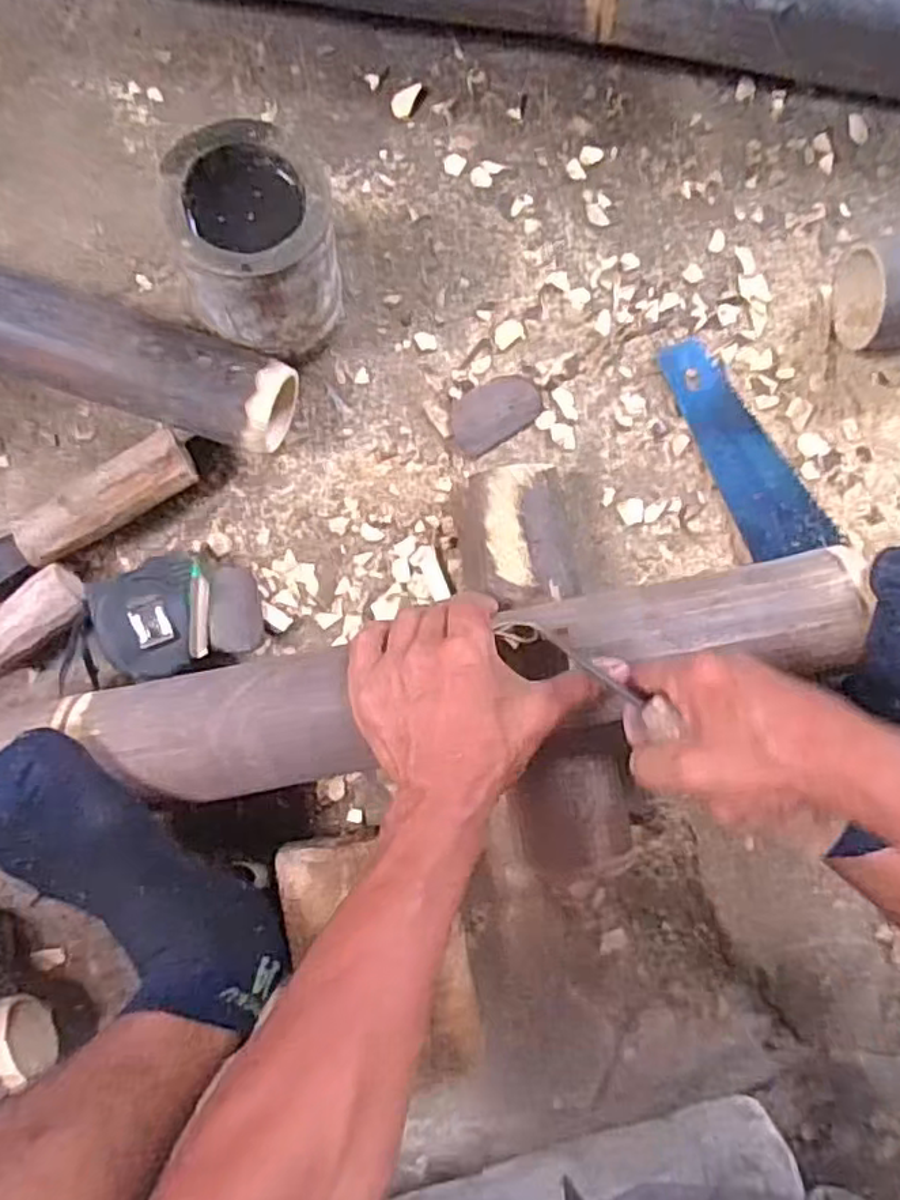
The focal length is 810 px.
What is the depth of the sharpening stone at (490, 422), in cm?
60.0
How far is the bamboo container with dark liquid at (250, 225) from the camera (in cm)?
53.0
